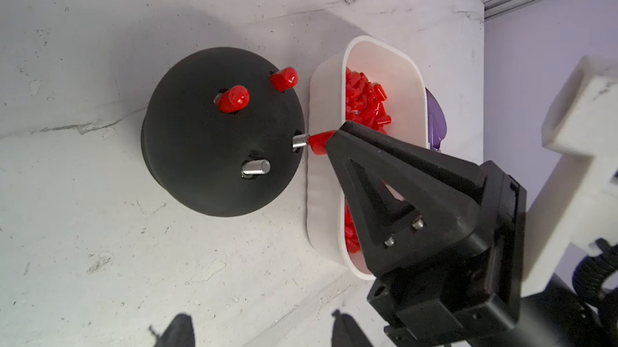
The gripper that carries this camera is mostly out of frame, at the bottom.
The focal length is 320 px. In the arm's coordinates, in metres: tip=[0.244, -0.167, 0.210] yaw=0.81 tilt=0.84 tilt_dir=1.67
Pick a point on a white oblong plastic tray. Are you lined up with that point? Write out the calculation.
White oblong plastic tray: pixel (389, 68)
Where the gripper would land if lowered vertically: (125, 249)
Gap right in the image ≈ 0.300 m
Gap up in the image ≈ 0.194 m
Image right, in the arm's axes = (cos(yaw), sin(yaw)) = (cos(0.81), sin(0.81)) = (0.689, 0.724)
Image up, in the arm's axes = (-sin(yaw), cos(yaw)) = (-0.724, 0.689)
Move = gap right × image right + gap up × image up = 0.300 × (0.689, 0.724) + 0.194 × (-0.724, 0.689) = (0.066, 0.351) m
Goal = tip + move = (0.244, -0.167) + (0.066, 0.351) = (0.310, 0.184) m
Distance to move = √(0.066² + 0.351²) = 0.357 m
Lined up (within 0.02 m)? 0.357 ≥ 0.02, so no
